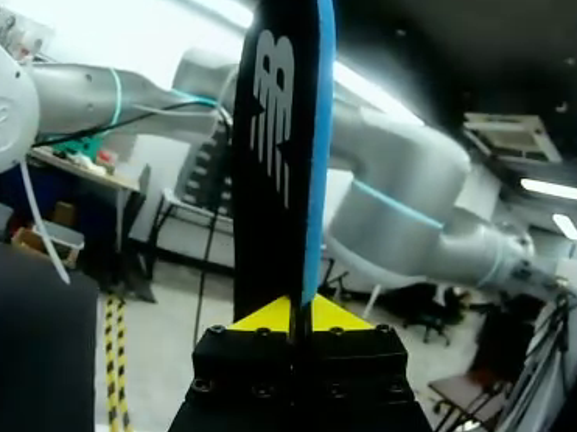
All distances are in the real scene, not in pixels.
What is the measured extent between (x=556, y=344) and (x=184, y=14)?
345.6 cm

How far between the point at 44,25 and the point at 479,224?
349.1 cm

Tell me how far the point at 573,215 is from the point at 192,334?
22.446 ft

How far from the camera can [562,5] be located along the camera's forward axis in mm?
1548

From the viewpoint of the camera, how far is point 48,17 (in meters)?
2.032

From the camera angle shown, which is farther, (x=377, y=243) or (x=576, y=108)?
(x=576, y=108)

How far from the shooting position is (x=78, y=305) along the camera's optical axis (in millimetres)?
644

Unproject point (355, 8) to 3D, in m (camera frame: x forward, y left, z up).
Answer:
(2.897, -0.696, 2.162)

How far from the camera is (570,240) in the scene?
4.867 metres

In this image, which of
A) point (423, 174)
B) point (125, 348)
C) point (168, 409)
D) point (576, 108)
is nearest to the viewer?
point (423, 174)

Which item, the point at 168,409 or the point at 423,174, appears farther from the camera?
the point at 168,409

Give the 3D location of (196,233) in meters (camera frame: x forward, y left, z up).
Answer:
(3.250, 0.929, -0.196)

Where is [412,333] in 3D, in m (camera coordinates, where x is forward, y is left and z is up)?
(3.755, -1.530, -1.522)

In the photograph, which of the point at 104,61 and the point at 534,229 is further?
the point at 534,229

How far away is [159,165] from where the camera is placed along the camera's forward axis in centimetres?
288.8

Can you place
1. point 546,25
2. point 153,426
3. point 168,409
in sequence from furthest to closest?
point 546,25, point 168,409, point 153,426

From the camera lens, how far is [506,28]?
7.297ft

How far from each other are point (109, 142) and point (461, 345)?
15.364 feet

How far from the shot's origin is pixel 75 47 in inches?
88.42

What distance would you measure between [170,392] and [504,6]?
3.747 m

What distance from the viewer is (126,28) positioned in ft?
7.937

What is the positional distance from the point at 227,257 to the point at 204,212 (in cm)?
85.0

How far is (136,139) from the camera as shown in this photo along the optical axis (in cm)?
274.1
